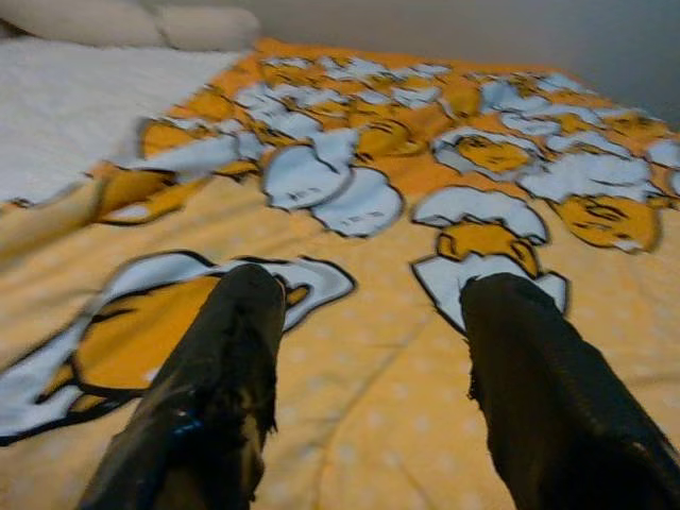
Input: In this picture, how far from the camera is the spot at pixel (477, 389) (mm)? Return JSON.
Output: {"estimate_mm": 94}
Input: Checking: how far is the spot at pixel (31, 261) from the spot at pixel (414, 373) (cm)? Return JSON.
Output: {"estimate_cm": 31.0}
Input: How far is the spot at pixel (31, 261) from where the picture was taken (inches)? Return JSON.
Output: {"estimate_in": 13.5}
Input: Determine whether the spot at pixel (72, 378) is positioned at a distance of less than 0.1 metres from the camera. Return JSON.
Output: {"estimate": false}
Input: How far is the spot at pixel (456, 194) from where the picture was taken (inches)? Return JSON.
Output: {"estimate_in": 18.9}
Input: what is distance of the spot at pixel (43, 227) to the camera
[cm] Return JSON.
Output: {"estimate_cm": 36.7}
